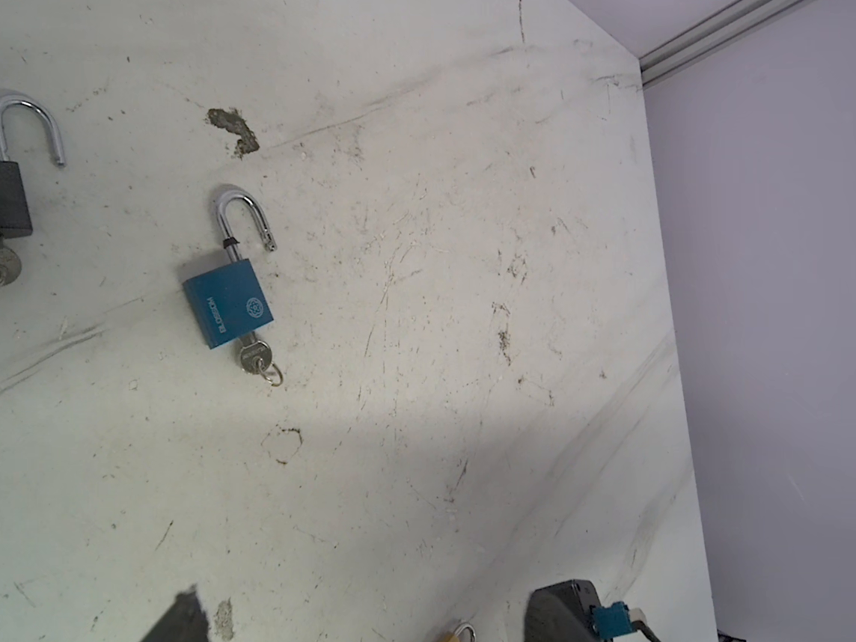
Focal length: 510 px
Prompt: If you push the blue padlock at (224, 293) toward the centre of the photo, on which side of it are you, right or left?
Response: Left.

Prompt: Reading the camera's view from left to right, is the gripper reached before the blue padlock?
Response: No.

